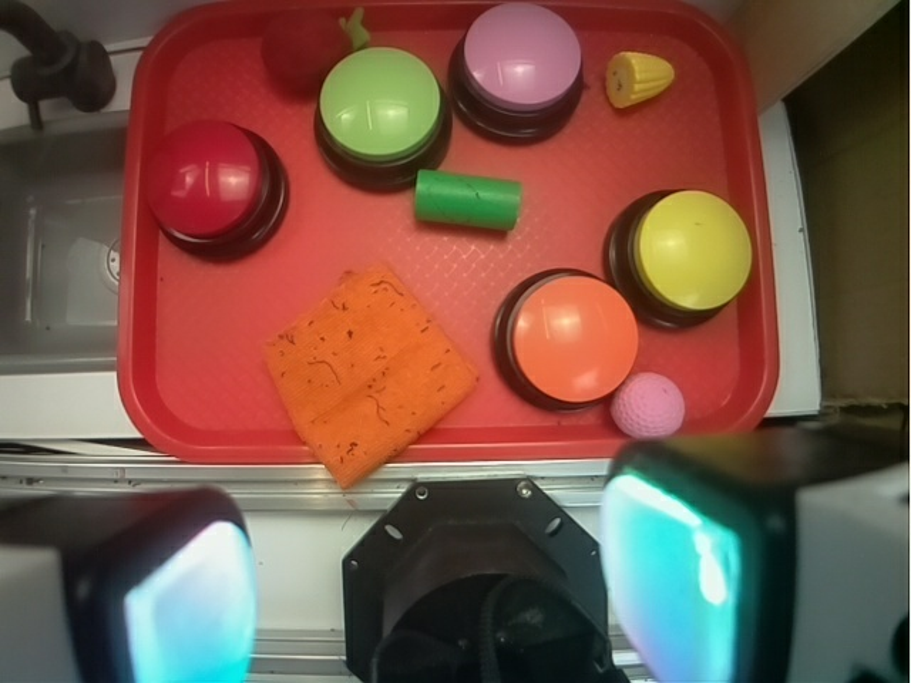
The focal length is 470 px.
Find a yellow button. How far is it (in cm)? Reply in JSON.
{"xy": [693, 253], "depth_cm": 26.6}
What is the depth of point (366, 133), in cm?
27.1
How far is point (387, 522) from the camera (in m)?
0.269
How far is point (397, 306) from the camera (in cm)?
28.7
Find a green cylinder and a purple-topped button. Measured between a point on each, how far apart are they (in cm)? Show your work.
Green cylinder: at (466, 198), depth ≈ 27.7 cm
Purple-topped button: at (520, 59), depth ≈ 27.6 cm
Offset in the image plane ≈ 9.3 cm
Depth offset = 27.7 - 27.6 = 0.1 cm
Distance = √(offset in the image plane² + depth offset²) = √(9.3² + 0.1²) = 9.3 cm
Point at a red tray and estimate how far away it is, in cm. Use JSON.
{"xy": [570, 241], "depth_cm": 30.1}
